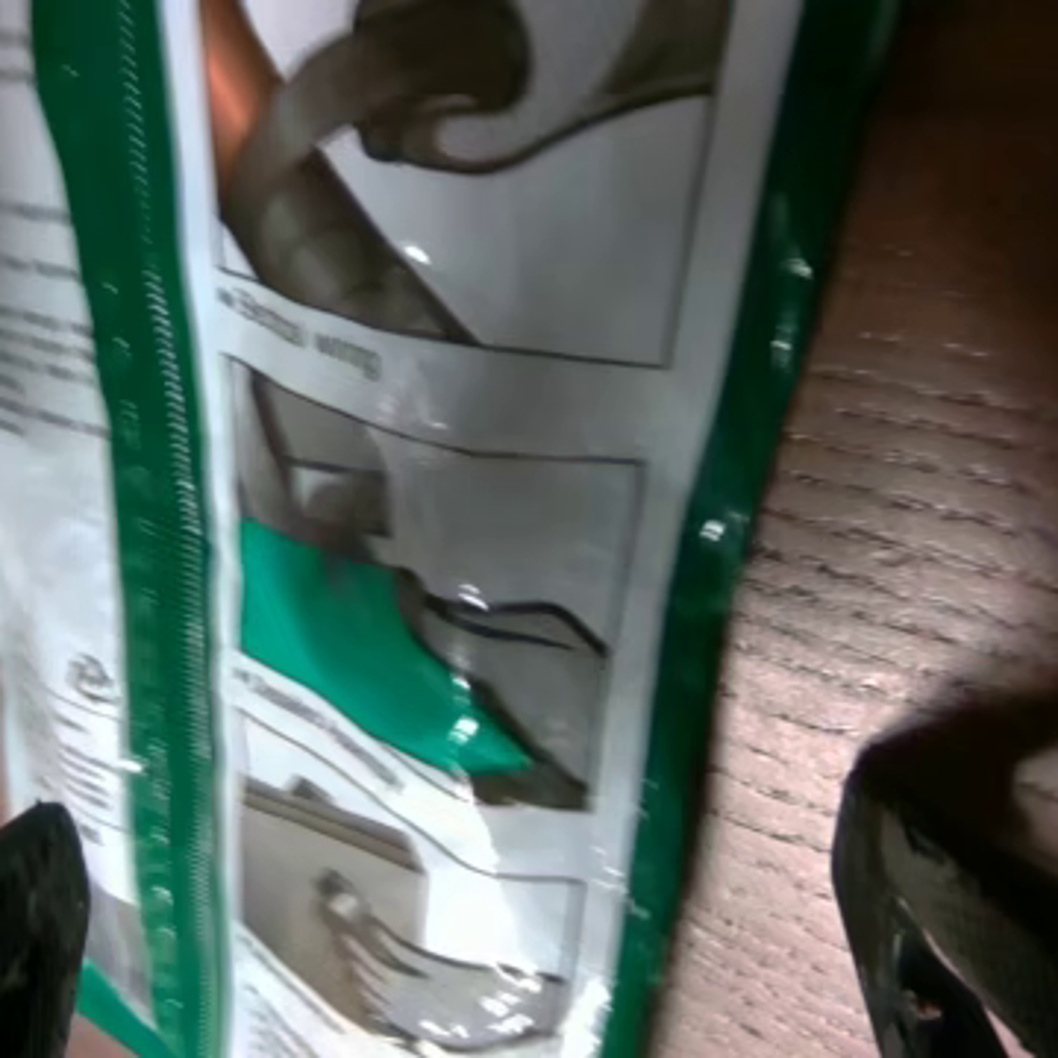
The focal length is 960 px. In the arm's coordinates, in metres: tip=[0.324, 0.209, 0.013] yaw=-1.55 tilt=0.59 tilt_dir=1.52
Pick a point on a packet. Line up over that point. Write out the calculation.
Packet: at (371, 377)
Where the gripper would land: (545, 762)
Gap right in the picture ≈ -0.022 m
Gap up in the picture ≈ 0.043 m
Picture right, in the arm's axes = (cos(yaw), sin(yaw)) = (cos(-1.55), sin(-1.55)) = (0.021, -1.000)
Picture up, in the arm's axes = (-sin(yaw), cos(yaw)) = (1.000, 0.021)
Move = gap right × picture right + gap up × picture up = -0.022 × (0.021, -1.000) + 0.043 × (1.000, 0.021) = (0.043, 0.023) m
Target = tip + move = (0.324, 0.209) + (0.043, 0.023) = (0.367, 0.232) m
Distance to move = √(0.043² + 0.023²) = 0.049 m
Lined up before the move (within 0.02 m)? 0.049 ≥ 0.02, so no
